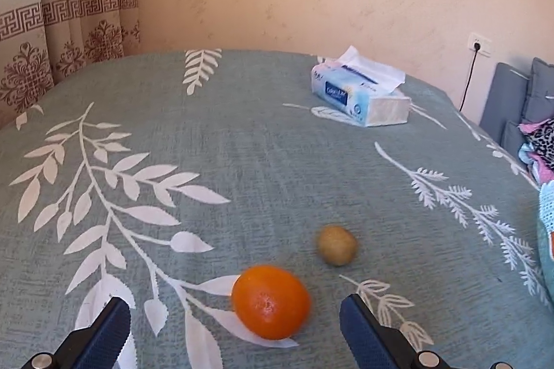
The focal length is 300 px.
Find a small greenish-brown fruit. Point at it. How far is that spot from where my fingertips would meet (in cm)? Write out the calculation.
Where the fingertips would meet: at (234, 295), depth ~ 13.1 cm
Small greenish-brown fruit: at (338, 246), depth ~ 17.8 cm
Forward = object depth - fingertip depth = 17.8 - 13.1 = 4.7 cm
Right of the fingertips ~ 6.5 cm
Down from the fingertips ~ -1.7 cm
Total distance = sqrt(forward**2 + right**2 + down**2) = sqrt(4.7**2 + 6.5**2 + (-1.7)**2) = 8.2 cm
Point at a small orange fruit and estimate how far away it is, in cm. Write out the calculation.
Position in the image: (271, 301)
Edges: (250, 329), (290, 273)
Apparent size = sqrt((290 - 250)**2 + (329 - 273)**2) = 69 px
True size ~ 3.5 cm
Depth = focal length * true size / apparent size = 300 * 3.5 / 69 = 15.2 cm
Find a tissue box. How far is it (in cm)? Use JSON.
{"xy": [349, 89], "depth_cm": 33.5}
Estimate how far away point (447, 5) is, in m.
0.79
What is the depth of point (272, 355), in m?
0.14
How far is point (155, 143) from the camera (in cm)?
28.6
